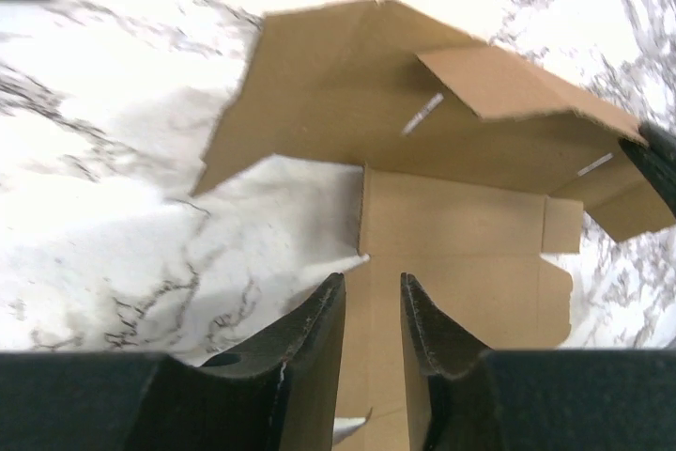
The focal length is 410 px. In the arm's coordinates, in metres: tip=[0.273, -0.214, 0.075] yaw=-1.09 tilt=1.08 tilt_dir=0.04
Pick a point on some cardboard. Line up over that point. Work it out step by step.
Cardboard: pixel (377, 91)
Where the gripper would land: (293, 273)
Gap right in the image ~ 0.009 m
Gap up in the image ~ 0.075 m
Image right, in the arm's axes = (cos(yaw), sin(yaw)) = (cos(-1.09), sin(-1.09)) = (0.462, -0.887)
Image up, in the arm's axes = (-sin(yaw), cos(yaw)) = (0.887, 0.462)
Move = gap right * image right + gap up * image up = 0.009 * (0.462, -0.887) + 0.075 * (0.887, 0.462) = (0.071, 0.027) m
New position = tip + move = (0.273, -0.214) + (0.071, 0.027) = (0.344, -0.187) m
Distance to move = sqrt(0.071**2 + 0.027**2) = 0.076 m
Lined up before the move (within 0.02 m)? 0.076 >= 0.02, so no
